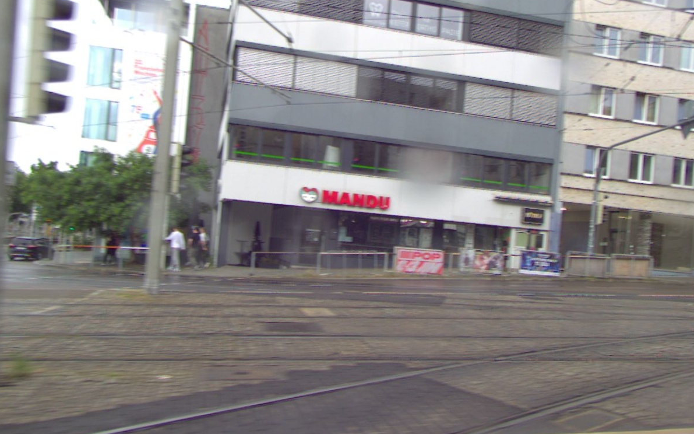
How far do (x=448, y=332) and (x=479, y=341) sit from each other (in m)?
0.73

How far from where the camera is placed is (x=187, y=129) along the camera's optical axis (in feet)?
119

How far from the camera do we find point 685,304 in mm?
13346

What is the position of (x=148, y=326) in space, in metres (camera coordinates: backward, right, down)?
(-7.85, -2.78, 1.48)

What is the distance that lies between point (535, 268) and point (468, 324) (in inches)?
608

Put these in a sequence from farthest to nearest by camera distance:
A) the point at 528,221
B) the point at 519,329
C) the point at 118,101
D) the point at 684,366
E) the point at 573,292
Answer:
the point at 118,101 > the point at 528,221 > the point at 573,292 > the point at 519,329 > the point at 684,366

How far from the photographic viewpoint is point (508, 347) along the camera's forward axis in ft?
24.0

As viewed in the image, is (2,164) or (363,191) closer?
(2,164)

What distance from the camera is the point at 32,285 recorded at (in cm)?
1262

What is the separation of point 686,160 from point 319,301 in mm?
25175

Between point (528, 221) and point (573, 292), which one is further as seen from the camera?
point (528, 221)

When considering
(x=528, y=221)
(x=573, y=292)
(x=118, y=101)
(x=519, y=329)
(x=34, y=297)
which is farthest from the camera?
(x=118, y=101)

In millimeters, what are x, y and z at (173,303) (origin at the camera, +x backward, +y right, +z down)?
(-10269, -3157, 1518)

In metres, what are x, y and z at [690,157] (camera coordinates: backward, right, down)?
(-29.35, 16.94, -2.77)

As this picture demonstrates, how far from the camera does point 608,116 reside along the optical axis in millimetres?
27980

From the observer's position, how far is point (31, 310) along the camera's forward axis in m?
8.93

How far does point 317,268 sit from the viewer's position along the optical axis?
2191 cm

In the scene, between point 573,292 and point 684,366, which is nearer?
point 684,366

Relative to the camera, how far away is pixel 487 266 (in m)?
23.0

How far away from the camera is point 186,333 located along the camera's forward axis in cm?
752

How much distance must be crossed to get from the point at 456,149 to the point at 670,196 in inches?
451

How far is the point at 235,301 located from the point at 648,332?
7.13m

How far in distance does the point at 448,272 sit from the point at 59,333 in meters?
17.0
